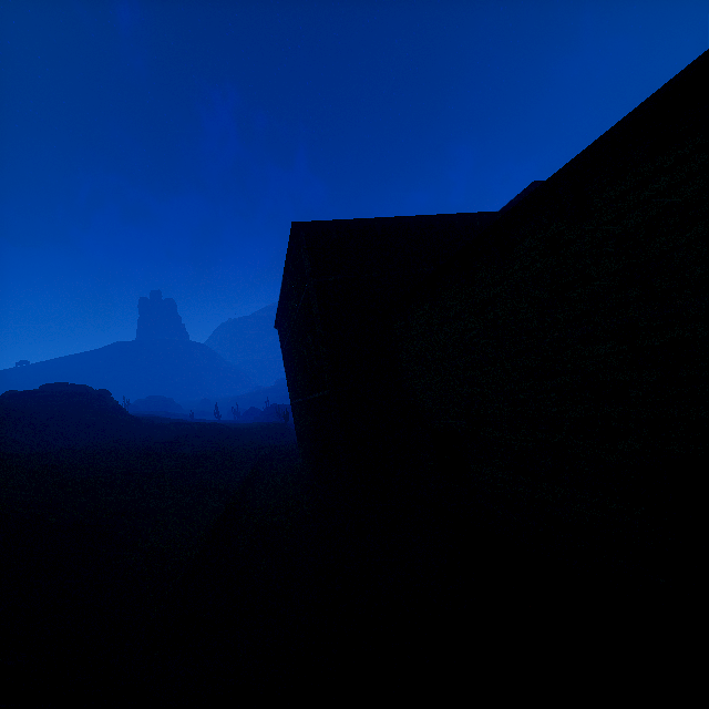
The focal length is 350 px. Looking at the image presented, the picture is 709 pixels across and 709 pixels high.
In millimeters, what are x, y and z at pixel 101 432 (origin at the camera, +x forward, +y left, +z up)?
(41812, 29857, -9212)

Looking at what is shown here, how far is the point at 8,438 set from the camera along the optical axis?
101 ft

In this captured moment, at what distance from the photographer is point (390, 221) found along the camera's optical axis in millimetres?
13891

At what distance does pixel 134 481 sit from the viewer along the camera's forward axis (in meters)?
21.5

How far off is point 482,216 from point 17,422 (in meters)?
44.6

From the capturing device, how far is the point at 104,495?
17.4 meters

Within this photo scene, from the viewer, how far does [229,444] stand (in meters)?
40.6

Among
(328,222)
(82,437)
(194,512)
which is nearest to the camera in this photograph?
(328,222)

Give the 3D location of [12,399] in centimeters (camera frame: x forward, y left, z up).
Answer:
(4538, 4374, -574)

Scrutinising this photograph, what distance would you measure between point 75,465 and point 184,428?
28768 mm

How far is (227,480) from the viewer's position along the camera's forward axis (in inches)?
1043

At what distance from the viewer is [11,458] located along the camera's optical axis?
74.6 feet

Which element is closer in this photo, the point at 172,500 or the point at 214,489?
the point at 172,500

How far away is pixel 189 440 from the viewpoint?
4169 centimetres

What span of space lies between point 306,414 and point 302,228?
34.0 feet

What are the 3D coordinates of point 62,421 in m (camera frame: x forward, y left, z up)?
(40.34, 33.22, -7.63)

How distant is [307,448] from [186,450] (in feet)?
68.9

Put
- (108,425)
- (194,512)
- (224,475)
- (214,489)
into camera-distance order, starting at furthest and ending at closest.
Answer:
(108,425)
(224,475)
(214,489)
(194,512)

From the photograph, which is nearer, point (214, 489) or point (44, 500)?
point (44, 500)

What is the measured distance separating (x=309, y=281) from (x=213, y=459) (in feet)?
81.2

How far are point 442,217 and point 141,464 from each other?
25228 mm

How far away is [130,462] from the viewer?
2522 centimetres
